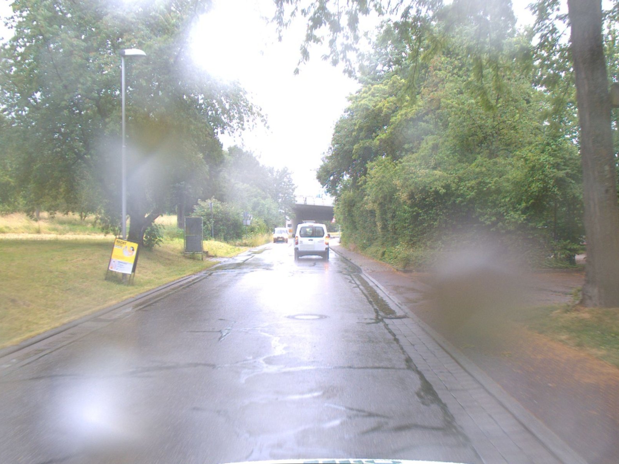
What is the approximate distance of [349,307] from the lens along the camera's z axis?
40.9ft

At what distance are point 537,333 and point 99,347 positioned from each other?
6.00 m

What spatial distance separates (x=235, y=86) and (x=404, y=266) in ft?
34.6

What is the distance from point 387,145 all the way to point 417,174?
8.17 metres

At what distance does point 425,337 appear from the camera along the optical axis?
353 inches

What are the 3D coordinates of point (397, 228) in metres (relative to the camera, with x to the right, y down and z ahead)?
(3.97, -0.13, 28.20)

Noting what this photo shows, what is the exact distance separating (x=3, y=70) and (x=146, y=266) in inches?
371

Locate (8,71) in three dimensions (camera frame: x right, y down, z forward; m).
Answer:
(-11.76, -5.97, 24.60)

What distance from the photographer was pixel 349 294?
575 inches

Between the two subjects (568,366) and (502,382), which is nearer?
(502,382)

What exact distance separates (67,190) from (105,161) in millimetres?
3453

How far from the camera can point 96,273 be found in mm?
17838

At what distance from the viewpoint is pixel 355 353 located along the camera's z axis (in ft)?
25.2

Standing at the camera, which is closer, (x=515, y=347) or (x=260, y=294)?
(x=515, y=347)

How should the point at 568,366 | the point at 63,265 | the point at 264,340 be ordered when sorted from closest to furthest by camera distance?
1. the point at 568,366
2. the point at 264,340
3. the point at 63,265

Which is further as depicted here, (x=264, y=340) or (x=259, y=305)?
(x=259, y=305)

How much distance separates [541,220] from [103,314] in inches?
566

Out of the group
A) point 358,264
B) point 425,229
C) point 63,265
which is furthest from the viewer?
point 358,264

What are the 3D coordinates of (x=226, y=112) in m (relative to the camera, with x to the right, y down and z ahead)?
(-3.65, -4.99, 27.43)

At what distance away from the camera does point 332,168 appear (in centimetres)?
3674

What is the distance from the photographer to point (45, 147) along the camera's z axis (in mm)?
25174

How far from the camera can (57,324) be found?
10.5 metres

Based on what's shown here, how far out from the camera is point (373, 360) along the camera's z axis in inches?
284
